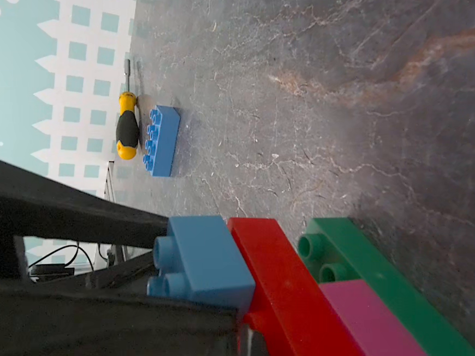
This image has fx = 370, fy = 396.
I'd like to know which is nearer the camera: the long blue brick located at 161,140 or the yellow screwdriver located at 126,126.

long blue brick

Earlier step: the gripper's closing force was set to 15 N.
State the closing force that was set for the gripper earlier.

15 N

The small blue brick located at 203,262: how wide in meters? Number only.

0.03

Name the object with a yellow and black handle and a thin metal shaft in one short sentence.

It is a screwdriver.

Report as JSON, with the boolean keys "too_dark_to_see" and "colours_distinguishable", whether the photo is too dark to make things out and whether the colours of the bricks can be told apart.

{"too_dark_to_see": false, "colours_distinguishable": true}

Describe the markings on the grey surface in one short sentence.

The grey surface has pale, crack-like veins and a brownish streak.

